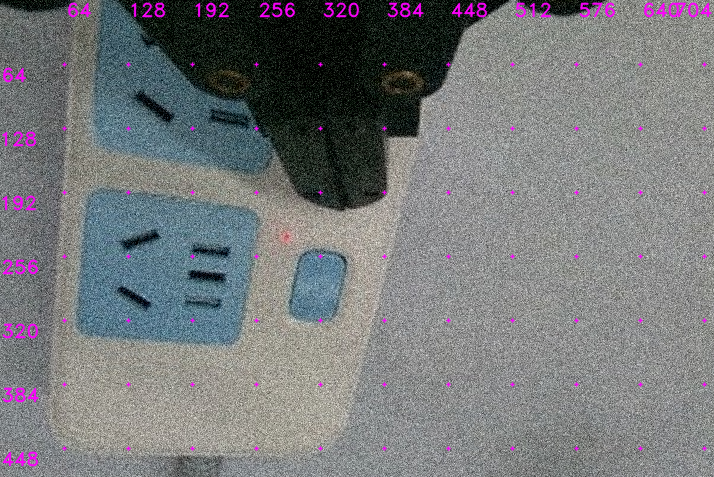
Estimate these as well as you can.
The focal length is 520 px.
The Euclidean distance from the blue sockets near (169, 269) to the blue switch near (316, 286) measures three centimetres.
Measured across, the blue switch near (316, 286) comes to one centimetre.
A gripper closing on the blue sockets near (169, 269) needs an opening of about three centimetres.
